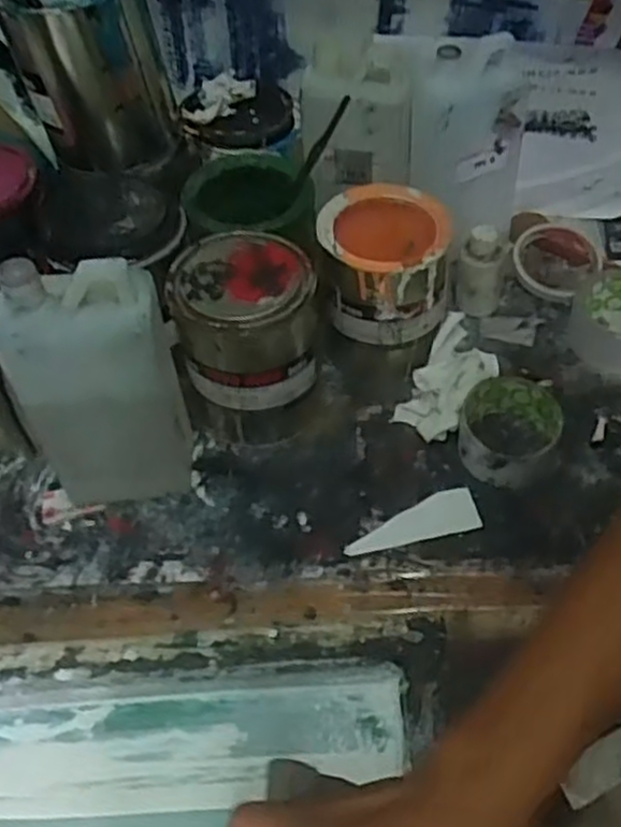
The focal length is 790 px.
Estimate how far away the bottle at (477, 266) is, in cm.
72.9
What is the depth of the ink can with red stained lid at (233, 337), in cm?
64.2
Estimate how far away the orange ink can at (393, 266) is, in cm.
67.2
